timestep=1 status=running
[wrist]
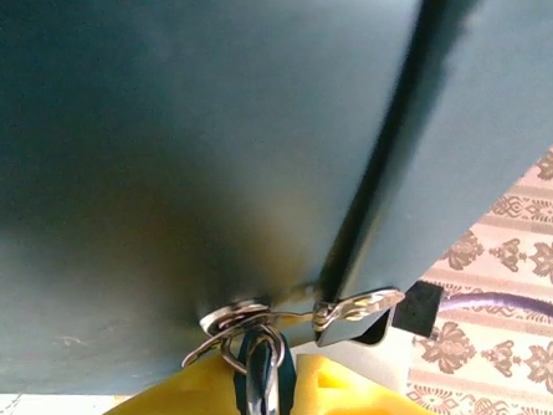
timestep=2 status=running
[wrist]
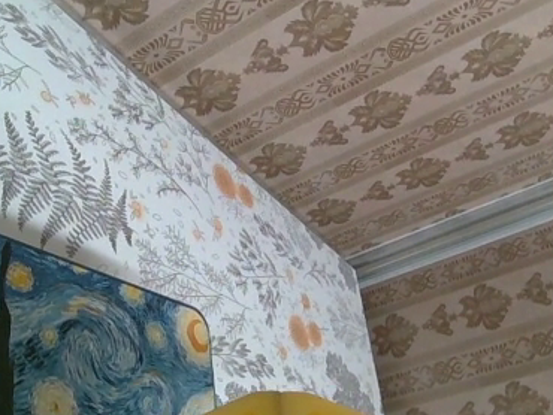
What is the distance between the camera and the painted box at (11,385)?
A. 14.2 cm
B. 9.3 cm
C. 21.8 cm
C.
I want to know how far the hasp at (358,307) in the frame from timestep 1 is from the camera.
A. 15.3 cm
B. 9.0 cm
B.
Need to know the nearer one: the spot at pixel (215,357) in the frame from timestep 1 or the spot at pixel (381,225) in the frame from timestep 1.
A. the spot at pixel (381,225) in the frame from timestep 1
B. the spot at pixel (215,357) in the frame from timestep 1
A.
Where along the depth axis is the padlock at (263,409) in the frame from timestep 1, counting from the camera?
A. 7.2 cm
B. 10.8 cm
A.
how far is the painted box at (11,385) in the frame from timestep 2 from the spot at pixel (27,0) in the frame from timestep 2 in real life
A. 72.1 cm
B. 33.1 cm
B.
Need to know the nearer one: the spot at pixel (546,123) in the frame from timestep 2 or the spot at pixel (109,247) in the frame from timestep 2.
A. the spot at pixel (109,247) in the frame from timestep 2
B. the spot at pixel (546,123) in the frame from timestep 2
A.
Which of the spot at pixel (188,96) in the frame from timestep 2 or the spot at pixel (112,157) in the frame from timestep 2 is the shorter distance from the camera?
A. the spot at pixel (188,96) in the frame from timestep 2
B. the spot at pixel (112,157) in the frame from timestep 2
B.
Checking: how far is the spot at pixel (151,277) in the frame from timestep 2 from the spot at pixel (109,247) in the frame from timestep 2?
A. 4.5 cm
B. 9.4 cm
A.
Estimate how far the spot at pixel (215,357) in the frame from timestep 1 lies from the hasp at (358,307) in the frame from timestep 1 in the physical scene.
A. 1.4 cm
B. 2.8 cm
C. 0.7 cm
B.
